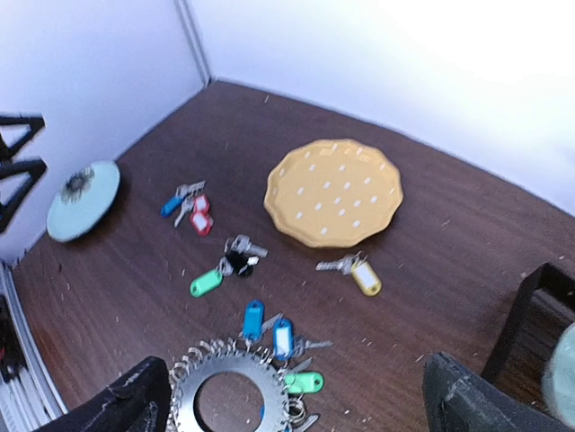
(1) If the photo were mistakenly rotated 180 degrees and then flipped top-to-bottom, which side of centre would the light blue flowered plate @ 88,193 be on, right or left?
Solution: Right
(2) Suppose one were moved onto the camera's line of sight to the other, both keeping their distances. Which of the red-tagged key @ 202,222 or the green-tagged key @ 306,382 would do the blocking?
Solution: The green-tagged key
(3) Which way, right or left, is the wrong direction to pan the camera to centre the light blue flowered plate @ 88,193?
Solution: Right
